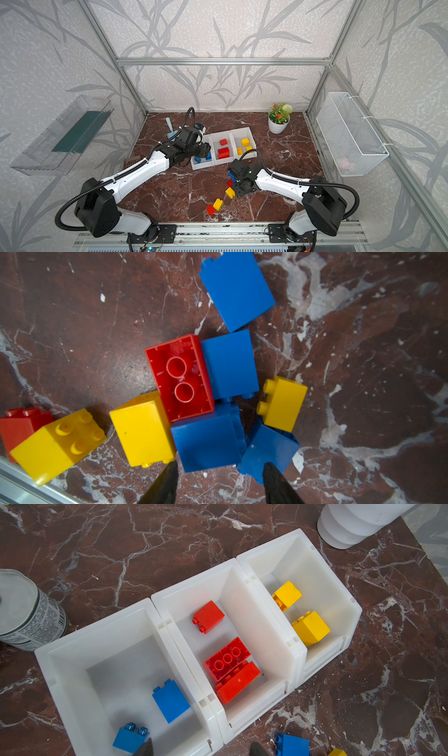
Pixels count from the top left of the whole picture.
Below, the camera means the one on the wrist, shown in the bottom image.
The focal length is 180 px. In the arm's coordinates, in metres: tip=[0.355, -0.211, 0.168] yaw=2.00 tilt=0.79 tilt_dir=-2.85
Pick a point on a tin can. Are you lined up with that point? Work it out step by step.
Tin can: at (8, 608)
Spot straight below the gripper: (182, 729)
Error right in the image ≈ -0.198 m
Error up in the image ≈ 0.122 m
Image right, in the arm's axes = (cos(yaw), sin(yaw)) = (cos(2.00), sin(2.00)) = (-0.416, 0.909)
Image up, in the arm's axes = (-sin(yaw), cos(yaw)) = (-0.909, -0.416)
Move = error right * image right + error up * image up = -0.198 * (-0.416, 0.909) + 0.122 * (-0.909, -0.416) = (-0.029, -0.231) m
New position = tip + move = (0.355, -0.211) + (-0.029, -0.231) = (0.326, -0.442) m
Distance to move = sqrt((-0.029)^2 + (-0.231)^2) = 0.233 m
Lined up (within 0.02 m)? 0.233 >= 0.02, so no
